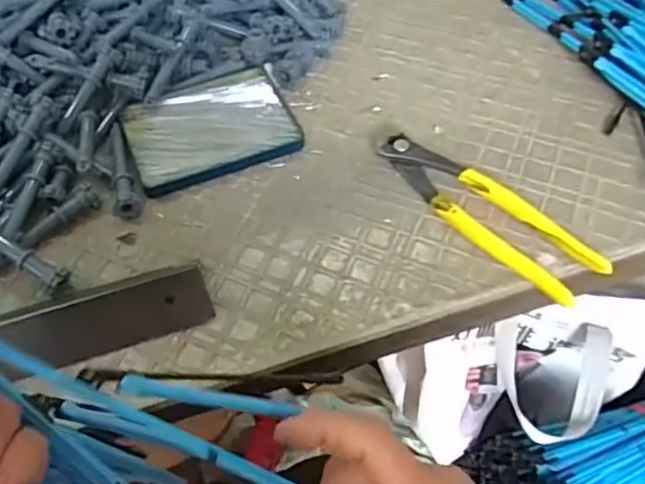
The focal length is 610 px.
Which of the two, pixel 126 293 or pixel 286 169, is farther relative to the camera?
pixel 286 169

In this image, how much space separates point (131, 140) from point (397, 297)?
9.24 inches

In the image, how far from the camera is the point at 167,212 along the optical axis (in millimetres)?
431

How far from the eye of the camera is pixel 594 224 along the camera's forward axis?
1.417 ft

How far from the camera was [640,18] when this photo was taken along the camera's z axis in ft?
1.70

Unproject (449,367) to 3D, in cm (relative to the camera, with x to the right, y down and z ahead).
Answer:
(15.2, 15.3, 78.3)

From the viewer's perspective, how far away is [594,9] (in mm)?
534

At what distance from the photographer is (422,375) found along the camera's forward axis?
0.79 meters

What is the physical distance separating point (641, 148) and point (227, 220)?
11.91 inches

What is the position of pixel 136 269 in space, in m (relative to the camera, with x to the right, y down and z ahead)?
(-0.127, 0.019, 0.406)

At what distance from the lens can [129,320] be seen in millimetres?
368

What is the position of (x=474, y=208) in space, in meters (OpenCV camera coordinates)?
(0.104, -0.024, 0.439)

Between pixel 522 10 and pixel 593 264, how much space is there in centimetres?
26.7

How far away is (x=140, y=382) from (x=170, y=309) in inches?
5.17

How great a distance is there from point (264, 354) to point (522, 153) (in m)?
0.24

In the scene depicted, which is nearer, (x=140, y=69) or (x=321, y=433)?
(x=321, y=433)

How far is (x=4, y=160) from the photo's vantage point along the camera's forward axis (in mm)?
421

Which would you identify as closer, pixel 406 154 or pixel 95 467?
pixel 95 467

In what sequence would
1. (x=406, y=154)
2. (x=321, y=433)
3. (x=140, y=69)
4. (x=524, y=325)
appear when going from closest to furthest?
(x=321, y=433) → (x=406, y=154) → (x=140, y=69) → (x=524, y=325)

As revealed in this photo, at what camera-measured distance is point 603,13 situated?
0.53m

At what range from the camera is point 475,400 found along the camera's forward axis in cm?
80.4

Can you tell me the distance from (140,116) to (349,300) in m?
0.23

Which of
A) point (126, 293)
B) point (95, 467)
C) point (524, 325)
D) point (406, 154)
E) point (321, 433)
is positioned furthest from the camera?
point (524, 325)
